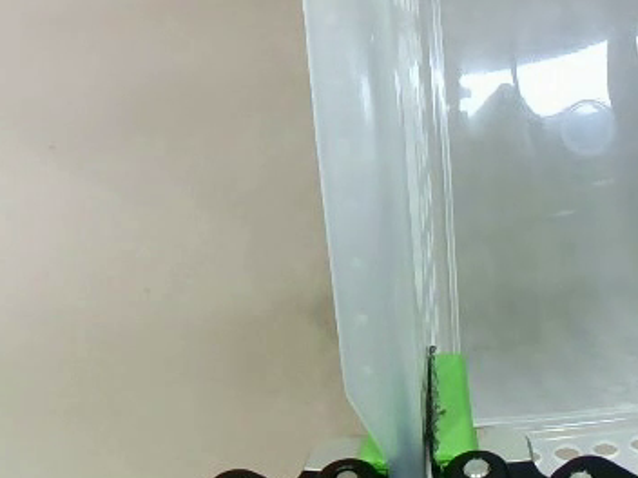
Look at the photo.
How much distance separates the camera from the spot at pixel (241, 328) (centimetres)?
19.7cm.

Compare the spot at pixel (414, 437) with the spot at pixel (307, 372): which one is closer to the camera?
The spot at pixel (414, 437).

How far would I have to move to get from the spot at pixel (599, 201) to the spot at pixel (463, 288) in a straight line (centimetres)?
4.5cm.

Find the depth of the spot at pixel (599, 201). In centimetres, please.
16.7cm.

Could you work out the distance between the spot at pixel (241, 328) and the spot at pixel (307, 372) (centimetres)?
2.4cm.

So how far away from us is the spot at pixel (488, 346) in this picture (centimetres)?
18.3cm.

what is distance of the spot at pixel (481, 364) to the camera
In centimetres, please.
18.4cm.

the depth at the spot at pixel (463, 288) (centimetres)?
17.9cm.

